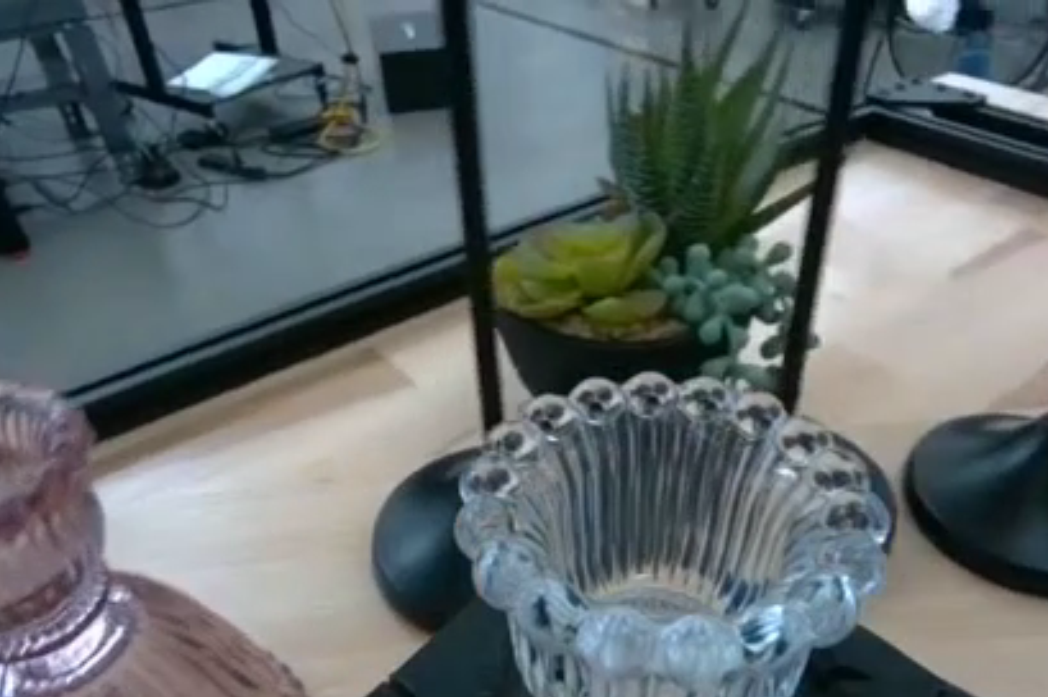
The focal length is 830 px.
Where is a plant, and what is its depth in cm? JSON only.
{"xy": [693, 131], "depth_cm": 29.2}
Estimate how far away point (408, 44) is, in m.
3.223
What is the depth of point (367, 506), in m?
0.243
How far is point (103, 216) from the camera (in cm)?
254.9
